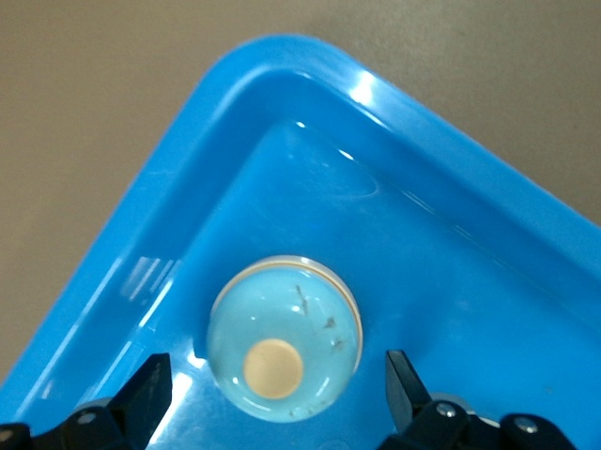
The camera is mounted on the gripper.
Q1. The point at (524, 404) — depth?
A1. Approximately 158 millimetres

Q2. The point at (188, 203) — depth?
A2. Approximately 144 millimetres

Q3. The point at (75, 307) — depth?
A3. Approximately 134 millimetres

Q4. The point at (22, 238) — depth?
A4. Approximately 174 millimetres

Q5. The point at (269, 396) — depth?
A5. Approximately 130 millimetres

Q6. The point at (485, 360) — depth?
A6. Approximately 159 millimetres

